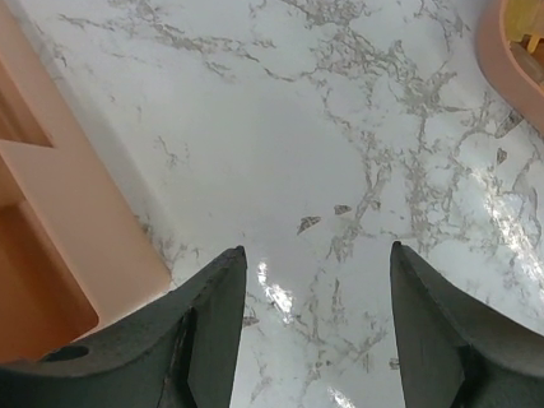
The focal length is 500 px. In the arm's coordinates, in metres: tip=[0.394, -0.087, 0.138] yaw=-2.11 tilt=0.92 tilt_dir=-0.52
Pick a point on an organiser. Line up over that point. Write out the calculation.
Organiser: pixel (60, 208)
Where the gripper would land: (326, 239)
Gap right in the picture ≈ -0.107 m
Gap up in the picture ≈ 0.017 m
Picture right, in the arm's axes = (cos(yaw), sin(yaw)) = (cos(-2.11), sin(-2.11)) = (-0.513, -0.858)
Picture up, in the arm's axes = (-sin(yaw), cos(yaw)) = (0.858, -0.513)
Move = gap right × picture right + gap up × picture up = -0.107 × (-0.513, -0.858) + 0.017 × (0.858, -0.513) = (0.069, 0.083) m
Goal = tip + move = (0.394, -0.087) + (0.069, 0.083) = (0.463, -0.004) m
Distance to move = √(0.069² + 0.083²) = 0.108 m
Lined up to begin with (within 0.02 m)? 0.108 ≥ 0.02, so no
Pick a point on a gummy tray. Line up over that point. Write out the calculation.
Gummy tray: pixel (494, 36)
Where the gripper would land: (326, 239)
Gap right in the picture ≈ 0.083 m
Gap up in the picture ≈ 0.097 m
Picture right, in the arm's axes = (cos(yaw), sin(yaw)) = (cos(-2.11), sin(-2.11)) = (-0.513, -0.858)
Picture up, in the arm's axes = (-sin(yaw), cos(yaw)) = (0.858, -0.513)
Move = gap right × picture right + gap up × picture up = 0.083 × (-0.513, -0.858) + 0.097 × (0.858, -0.513) = (0.041, -0.121) m
Goal = tip + move = (0.394, -0.087) + (0.041, -0.121) = (0.435, -0.208) m
Distance to move = √(0.041² + (-0.121)²) = 0.128 m
Lined up to begin with (within 0.02 m)? 0.128 ≥ 0.02, so no
